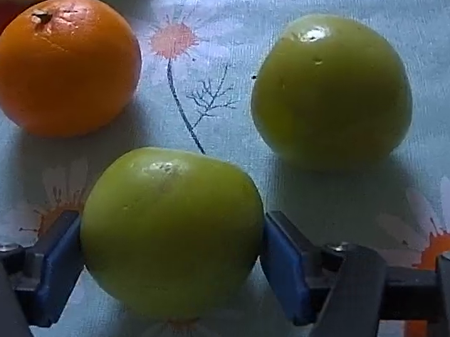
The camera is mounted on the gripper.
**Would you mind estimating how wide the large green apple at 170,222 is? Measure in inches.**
Close to 1.7 in.

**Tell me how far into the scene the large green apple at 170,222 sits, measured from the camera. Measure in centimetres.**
Approximately 11.8 cm.

